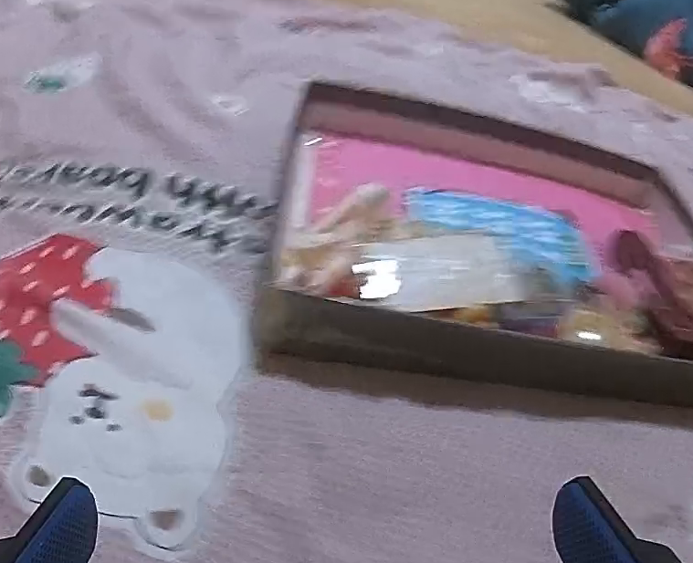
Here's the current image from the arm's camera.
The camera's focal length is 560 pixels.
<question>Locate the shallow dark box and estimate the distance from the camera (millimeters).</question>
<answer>(x=506, y=363), 249mm</answer>
